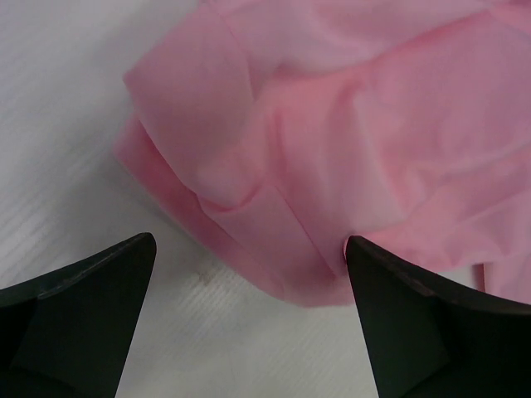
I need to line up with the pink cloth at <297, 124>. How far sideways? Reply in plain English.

For the pink cloth at <297, 124>: 0.9 inches right.

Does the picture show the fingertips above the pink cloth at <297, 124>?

No.

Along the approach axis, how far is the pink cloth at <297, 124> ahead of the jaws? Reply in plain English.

Roughly 2.0 inches ahead of the tips.

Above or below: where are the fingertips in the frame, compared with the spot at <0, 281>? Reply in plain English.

The fingertips appear above the spot at <0, 281> in the frame.

